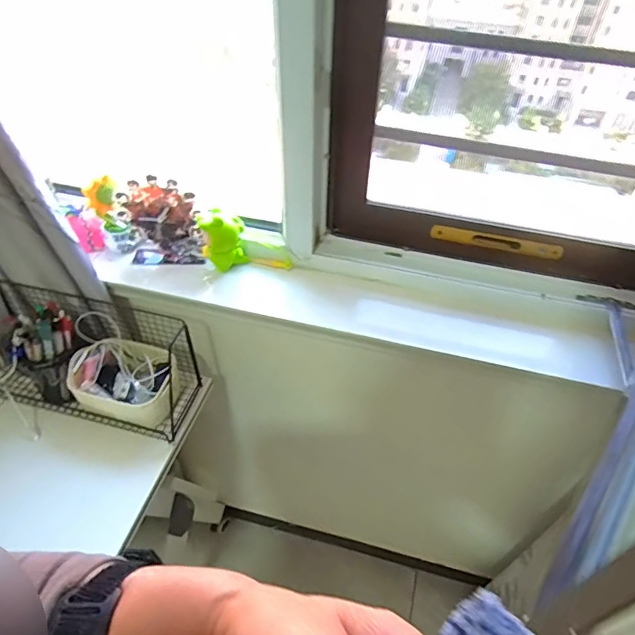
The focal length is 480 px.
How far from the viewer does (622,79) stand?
2.048ft

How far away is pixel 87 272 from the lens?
725mm

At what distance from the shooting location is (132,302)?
2.663 ft

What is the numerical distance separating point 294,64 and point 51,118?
0.400m

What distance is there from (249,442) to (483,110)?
880 millimetres

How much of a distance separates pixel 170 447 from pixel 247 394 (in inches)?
11.98

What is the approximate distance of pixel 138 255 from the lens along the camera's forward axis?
2.693ft

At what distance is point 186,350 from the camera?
30.88 inches

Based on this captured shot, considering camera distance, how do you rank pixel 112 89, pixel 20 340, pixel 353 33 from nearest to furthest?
pixel 353 33
pixel 20 340
pixel 112 89

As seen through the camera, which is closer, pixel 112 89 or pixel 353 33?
pixel 353 33

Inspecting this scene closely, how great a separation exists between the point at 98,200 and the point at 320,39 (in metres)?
0.428

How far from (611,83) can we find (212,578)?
73.6 cm

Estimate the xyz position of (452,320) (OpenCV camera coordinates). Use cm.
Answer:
(22.5, 0.5, 79.8)

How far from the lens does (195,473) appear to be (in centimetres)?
127.7

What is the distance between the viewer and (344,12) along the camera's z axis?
554 millimetres

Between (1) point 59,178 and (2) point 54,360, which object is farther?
(1) point 59,178

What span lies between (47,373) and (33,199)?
29.2cm

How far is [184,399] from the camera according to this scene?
0.826 m

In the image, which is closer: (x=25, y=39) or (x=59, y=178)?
(x=25, y=39)

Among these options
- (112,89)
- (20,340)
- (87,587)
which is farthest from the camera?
(112,89)

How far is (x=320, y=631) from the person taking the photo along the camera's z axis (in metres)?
0.185

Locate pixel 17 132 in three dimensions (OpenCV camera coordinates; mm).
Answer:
(-401, -248, 655)

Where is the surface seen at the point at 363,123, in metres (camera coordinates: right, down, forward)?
(0.064, -0.267, 0.664)
